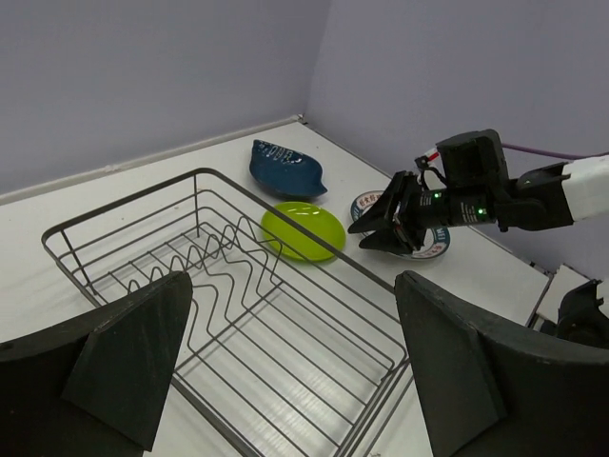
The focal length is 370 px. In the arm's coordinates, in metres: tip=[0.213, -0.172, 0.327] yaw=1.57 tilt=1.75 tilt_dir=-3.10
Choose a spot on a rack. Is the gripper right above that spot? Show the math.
Rack: pixel (293, 281)
Where the gripper would land: below the image
Gap right in the image ≈ 0.049 m
Gap up in the image ≈ 0.286 m
Image right, in the arm's axes = (cos(yaw), sin(yaw)) = (cos(1.57), sin(1.57)) = (0.001, 1.000)
Image up, in the arm's axes = (-sin(yaw), cos(yaw)) = (-1.000, 0.001)
Move = gap right * image right + gap up * image up = 0.049 * (0.001, 1.000) + 0.286 * (-1.000, 0.001) = (-0.286, 0.049) m
New position = tip + move = (0.213, -0.172) + (-0.286, 0.049) = (-0.073, -0.123) m
Length of the move = sqrt((-0.286)^2 + 0.049^2) = 0.290 m
Lined up (within 0.02 m)? 0.290 >= 0.02, so no
